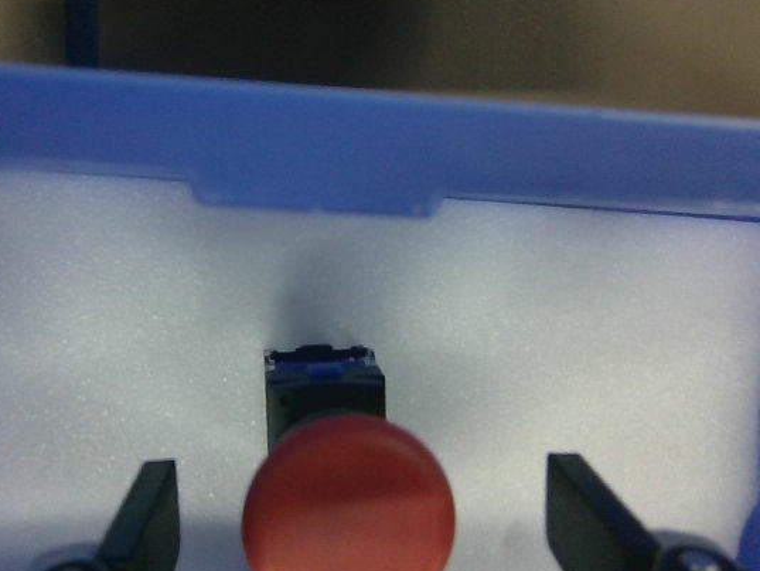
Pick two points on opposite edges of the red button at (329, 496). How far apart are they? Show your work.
Real size ~ 4.1 cm
Endpoints: (248, 496), (450, 496)
Size in the image = 450 - 248 = 202 px
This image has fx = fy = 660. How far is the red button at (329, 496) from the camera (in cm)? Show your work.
Depth = focal length * real size / size in the image = 660 * 4.1 / 202 = 13.4 cm
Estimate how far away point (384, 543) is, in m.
0.132
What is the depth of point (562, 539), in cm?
13.9
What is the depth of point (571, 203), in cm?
8.5
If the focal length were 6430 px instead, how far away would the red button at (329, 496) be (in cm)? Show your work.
Depth = focal length * real size / size in the image = 6430 * 4.1 / 202 = 130.5 cm
